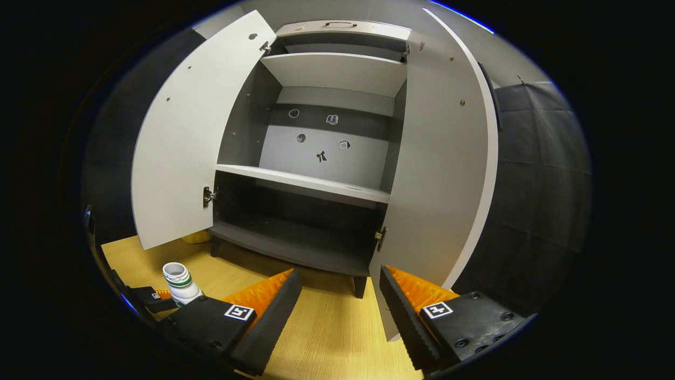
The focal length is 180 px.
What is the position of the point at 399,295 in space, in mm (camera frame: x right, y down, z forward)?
(43, 81, 89)

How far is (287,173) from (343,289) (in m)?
0.45

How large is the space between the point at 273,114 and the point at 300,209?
46.8 centimetres

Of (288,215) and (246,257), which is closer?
(246,257)

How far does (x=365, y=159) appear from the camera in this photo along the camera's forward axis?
0.62 m

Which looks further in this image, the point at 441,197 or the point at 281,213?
the point at 281,213

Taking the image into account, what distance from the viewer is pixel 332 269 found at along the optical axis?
418 millimetres

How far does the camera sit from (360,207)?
640 mm

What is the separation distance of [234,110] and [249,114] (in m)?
0.09

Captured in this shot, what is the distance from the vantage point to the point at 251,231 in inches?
18.88

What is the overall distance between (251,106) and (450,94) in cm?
56.9

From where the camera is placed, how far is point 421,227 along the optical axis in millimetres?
209

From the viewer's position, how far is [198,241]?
1.499ft

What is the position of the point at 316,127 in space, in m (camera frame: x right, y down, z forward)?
(-0.082, -0.273, 0.613)

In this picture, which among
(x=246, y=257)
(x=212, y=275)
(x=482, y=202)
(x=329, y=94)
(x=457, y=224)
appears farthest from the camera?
(x=329, y=94)

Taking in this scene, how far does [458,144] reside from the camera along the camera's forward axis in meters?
0.15

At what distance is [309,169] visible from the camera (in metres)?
0.64

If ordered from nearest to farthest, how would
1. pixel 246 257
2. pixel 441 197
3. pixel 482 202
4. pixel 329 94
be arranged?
pixel 482 202 < pixel 441 197 < pixel 246 257 < pixel 329 94

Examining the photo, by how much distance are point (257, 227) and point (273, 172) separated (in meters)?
0.22

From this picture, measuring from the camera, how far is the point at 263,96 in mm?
504

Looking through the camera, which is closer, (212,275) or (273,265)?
(212,275)

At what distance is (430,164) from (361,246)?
0.45 metres

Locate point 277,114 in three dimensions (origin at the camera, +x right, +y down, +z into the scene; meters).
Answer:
(-0.250, -0.357, 0.616)
